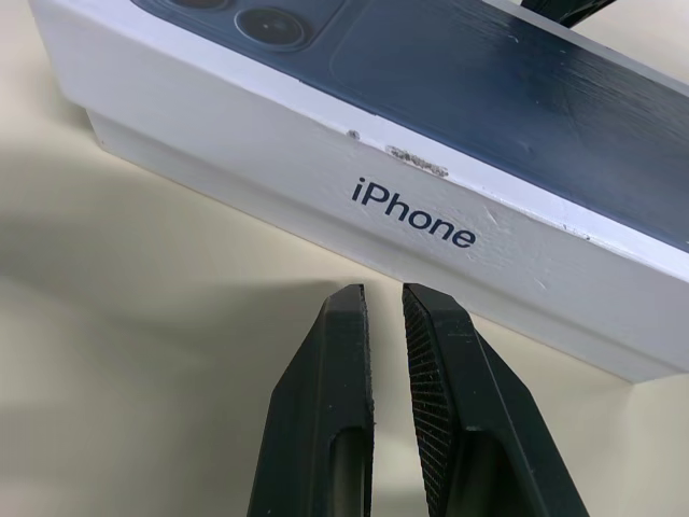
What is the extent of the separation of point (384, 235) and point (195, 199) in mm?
57

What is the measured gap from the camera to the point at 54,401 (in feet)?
0.305

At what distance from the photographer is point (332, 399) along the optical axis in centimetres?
6.1

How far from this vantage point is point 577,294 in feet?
0.328

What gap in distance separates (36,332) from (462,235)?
10.1 centimetres

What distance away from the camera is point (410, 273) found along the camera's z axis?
0.114 meters

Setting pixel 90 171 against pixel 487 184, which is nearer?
pixel 487 184

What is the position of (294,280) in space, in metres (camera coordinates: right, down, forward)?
(-0.014, 0.006, 0.118)

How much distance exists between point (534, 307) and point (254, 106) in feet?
0.276

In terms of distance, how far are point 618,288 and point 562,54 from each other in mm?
78

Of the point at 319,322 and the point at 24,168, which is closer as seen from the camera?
the point at 319,322

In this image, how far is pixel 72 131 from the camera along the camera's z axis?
12.2cm

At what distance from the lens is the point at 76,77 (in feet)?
0.315

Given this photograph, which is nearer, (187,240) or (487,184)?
(487,184)

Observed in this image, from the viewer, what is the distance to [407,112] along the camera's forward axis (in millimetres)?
91

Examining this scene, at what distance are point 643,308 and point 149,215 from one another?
0.418ft

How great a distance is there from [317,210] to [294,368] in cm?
4.6

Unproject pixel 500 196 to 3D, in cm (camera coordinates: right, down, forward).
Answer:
(3.1, -1.3, 8.4)

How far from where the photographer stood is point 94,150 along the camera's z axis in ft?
0.397

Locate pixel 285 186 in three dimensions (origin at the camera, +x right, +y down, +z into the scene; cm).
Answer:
(-1.4, -1.7, 10.0)

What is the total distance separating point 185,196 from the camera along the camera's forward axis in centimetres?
12.2
